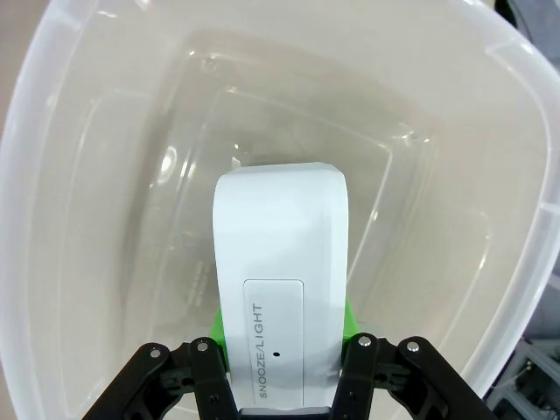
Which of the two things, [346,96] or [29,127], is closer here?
[29,127]

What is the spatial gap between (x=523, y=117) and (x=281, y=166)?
10.7cm

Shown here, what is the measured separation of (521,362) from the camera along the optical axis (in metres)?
1.345

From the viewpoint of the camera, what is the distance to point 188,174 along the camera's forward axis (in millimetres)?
178

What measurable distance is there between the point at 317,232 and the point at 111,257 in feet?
0.492

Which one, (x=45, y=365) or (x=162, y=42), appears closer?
(x=45, y=365)

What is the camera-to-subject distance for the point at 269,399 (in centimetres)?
11.4

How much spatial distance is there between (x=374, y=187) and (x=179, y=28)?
14.9 cm

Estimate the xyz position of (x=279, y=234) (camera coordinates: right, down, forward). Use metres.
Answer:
(0.000, 0.005, 0.096)

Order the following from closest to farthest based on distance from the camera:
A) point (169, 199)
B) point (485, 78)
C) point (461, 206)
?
point (485, 78) < point (461, 206) < point (169, 199)

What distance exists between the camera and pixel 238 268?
9.9 centimetres

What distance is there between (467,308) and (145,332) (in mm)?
203

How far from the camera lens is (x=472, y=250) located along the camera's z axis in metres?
0.147

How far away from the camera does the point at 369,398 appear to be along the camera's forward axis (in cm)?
7.9

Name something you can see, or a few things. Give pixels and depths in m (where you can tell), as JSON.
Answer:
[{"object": "bare white clock", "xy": [280, 237], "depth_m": 0.096}, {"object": "clear plastic tub", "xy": [88, 131]}]

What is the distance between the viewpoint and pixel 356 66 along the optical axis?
0.501 ft

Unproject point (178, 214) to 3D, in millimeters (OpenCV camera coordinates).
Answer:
(-60, -1, 184)

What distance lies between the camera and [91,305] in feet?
0.606
